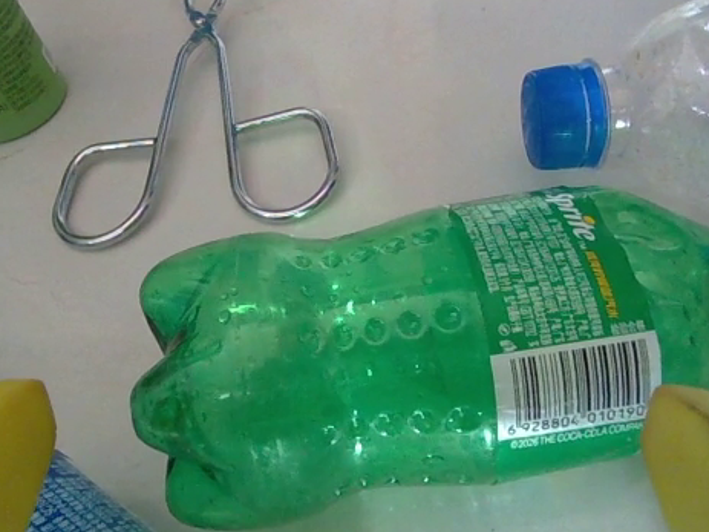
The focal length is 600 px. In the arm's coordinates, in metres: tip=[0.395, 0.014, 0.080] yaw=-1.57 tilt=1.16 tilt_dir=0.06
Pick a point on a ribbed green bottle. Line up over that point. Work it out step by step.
Ribbed green bottle: at (359, 359)
Spot straight below the gripper: (362, 455)
Error right in the image ≈ 0.001 m
Error up in the image ≈ 0.014 m
Image right, in the arm's axes = (cos(yaw), sin(yaw)) = (cos(-1.57), sin(-1.57)) = (0.001, -1.000)
Image up, in the arm's axes = (-sin(yaw), cos(yaw)) = (1.000, 0.001)
Move = error right · image right + error up · image up = 0.001 · (0.001, -1.000) + 0.014 · (1.000, 0.001) = (0.014, -0.001) m
New position = tip + move = (0.395, 0.014) + (0.014, -0.001) = (0.409, 0.013) m
Length of the move = √(0.014² + (-0.001)²) = 0.014 m
Already lined up (within 0.02 m)? 0.014 < 0.02, so yes
